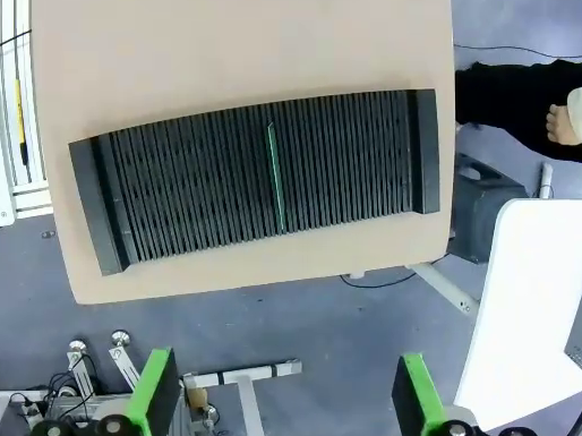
the depth at the rack at (258, 181)?
[a] 1197 mm
[b] 530 mm
[c] 1798 mm
[d] 797 mm
b
So how far away from us is the point at (404, 288) in this picture?
[a] 1751 mm
[b] 843 mm
a
At what distance from the camera does the point at (488, 350) appear?
[a] 383 mm
[b] 1534 mm
[c] 767 mm
[d] 3070 mm
c
Say whether the point at (232, 0) is located less than 400 mm from the camera that shot this.
[a] Yes
[b] No
b
Which has more distance from the camera: the point at (456, 258) or the point at (86, 351)?
[a] the point at (456, 258)
[b] the point at (86, 351)
a
Would the point at (99, 357) be more than 600 mm from the camera in this shot?
[a] No
[b] Yes
b
Guess how far the point at (222, 246) is from the lens.
[a] 544 mm
[b] 853 mm
a
How far are the point at (232, 0) and the rack at (258, 181) from each other?
[a] 247 mm
[b] 1557 mm
[c] 457 mm
[d] 843 mm
a
